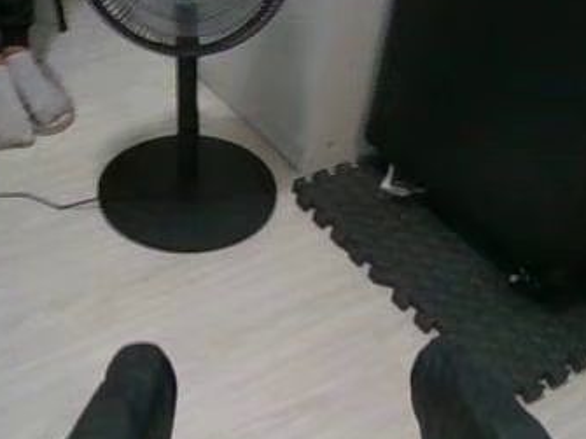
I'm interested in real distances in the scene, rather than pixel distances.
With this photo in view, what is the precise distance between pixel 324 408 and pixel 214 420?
0.497 feet

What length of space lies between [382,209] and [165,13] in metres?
0.50

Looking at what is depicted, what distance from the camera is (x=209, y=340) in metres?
1.03

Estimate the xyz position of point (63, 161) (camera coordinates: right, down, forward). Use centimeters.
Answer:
(-42.8, -10.7, 130.6)

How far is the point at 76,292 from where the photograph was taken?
1.07 metres

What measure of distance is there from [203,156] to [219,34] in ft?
1.10

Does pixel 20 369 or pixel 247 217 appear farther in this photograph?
pixel 247 217

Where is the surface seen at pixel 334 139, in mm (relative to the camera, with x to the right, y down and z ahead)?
(73, -145, 1316)

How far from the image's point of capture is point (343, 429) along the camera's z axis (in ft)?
3.10

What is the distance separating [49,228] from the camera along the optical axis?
3.856 ft

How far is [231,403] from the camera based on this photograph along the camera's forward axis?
956 millimetres

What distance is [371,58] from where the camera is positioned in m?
1.24

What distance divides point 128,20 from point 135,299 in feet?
1.34

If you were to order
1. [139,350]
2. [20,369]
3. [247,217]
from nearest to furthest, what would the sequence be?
[139,350], [20,369], [247,217]

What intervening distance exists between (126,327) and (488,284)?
567 millimetres

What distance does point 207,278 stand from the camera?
44.25 inches

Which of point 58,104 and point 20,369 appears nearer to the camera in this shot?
point 20,369

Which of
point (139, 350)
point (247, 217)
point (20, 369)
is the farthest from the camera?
point (247, 217)

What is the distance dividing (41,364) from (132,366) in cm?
96.1

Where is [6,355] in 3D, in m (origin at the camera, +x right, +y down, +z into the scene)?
(-0.409, 0.194, 0.975)

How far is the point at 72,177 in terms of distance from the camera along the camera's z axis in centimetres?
127.8

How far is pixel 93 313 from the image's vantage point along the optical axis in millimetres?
1046
